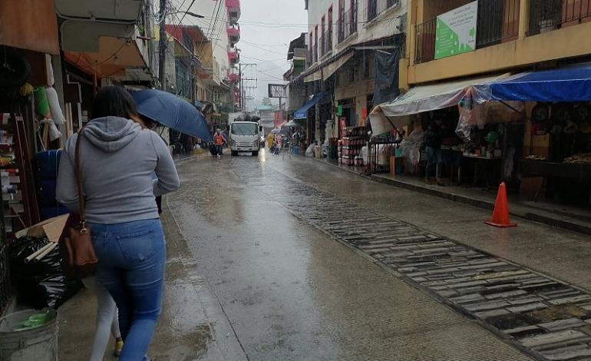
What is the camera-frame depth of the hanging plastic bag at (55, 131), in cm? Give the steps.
Edge pixels: (51, 120), (53, 140)
Physical size across the view ≈ 31.7 cm
Size in pixels = √((53 − 51)² + (140 − 120)²) = 20 px
Focal length ≈ 450 px
Distance from the camera = focal length × physical size ÷ size in pixels = 450 × 31.7 ÷ 20 = 713.2 cm
